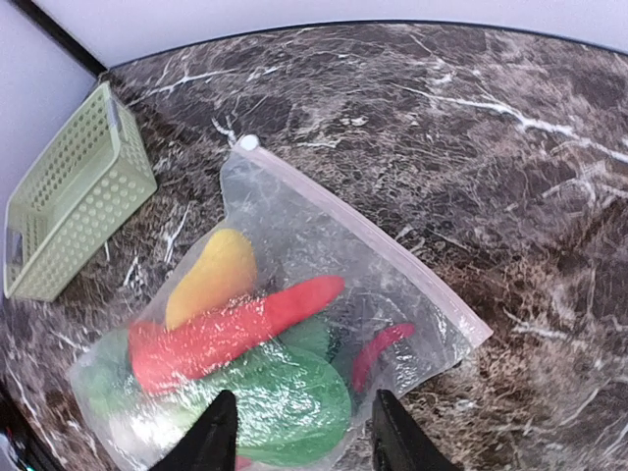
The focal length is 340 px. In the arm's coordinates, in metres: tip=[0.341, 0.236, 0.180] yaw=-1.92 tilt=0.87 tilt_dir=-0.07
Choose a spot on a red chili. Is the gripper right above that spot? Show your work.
Red chili: pixel (393, 334)
Spot straight below the gripper: (374, 378)
Error right in the picture: about 0.016 m
Error up in the picture: about 0.035 m
Picture right, in the arm's axes = (cos(yaw), sin(yaw)) = (cos(-1.92), sin(-1.92)) = (-0.342, -0.940)
Picture up, in the arm's axes = (-sin(yaw), cos(yaw)) = (0.940, -0.342)
Move = error right * picture right + error up * picture up = 0.016 * (-0.342, -0.940) + 0.035 * (0.940, -0.342) = (0.027, -0.027) m
Target = tip + move = (0.341, 0.236) + (0.027, -0.027) = (0.368, 0.209) m
Distance to move = sqrt(0.027^2 + (-0.027)^2) = 0.038 m
Lined up (within 0.02 m)? 0.038 >= 0.02, so no
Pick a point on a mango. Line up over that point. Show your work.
Mango: pixel (223, 275)
Spot straight below the gripper: (374, 378)
Error right in the picture: about -0.110 m
Error up in the picture: about 0.082 m
Picture right, in the arm's axes = (cos(yaw), sin(yaw)) = (cos(-1.92), sin(-1.92)) = (-0.342, -0.940)
Picture up, in the arm's axes = (-sin(yaw), cos(yaw)) = (0.940, -0.342)
Move = error right * picture right + error up * picture up = -0.110 * (-0.342, -0.940) + 0.082 * (0.940, -0.342) = (0.115, 0.075) m
Target = tip + move = (0.341, 0.236) + (0.115, 0.075) = (0.456, 0.311) m
Distance to move = sqrt(0.115^2 + 0.075^2) = 0.137 m
Lined up before moving (within 0.02 m)? 0.137 >= 0.02, so no
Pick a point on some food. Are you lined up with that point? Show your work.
Food: pixel (167, 357)
Spot straight below the gripper: (374, 378)
Error right in the picture: about -0.140 m
Error up in the picture: about 0.014 m
Picture right, in the arm's axes = (cos(yaw), sin(yaw)) = (cos(-1.92), sin(-1.92)) = (-0.342, -0.940)
Picture up, in the arm's axes = (-sin(yaw), cos(yaw)) = (0.940, -0.342)
Move = error right * picture right + error up * picture up = -0.140 * (-0.342, -0.940) + 0.014 * (0.940, -0.342) = (0.061, 0.127) m
Target = tip + move = (0.341, 0.236) + (0.061, 0.127) = (0.402, 0.363) m
Distance to move = sqrt(0.061^2 + 0.127^2) = 0.141 m
Lined up (within 0.02 m)? 0.141 >= 0.02, so no
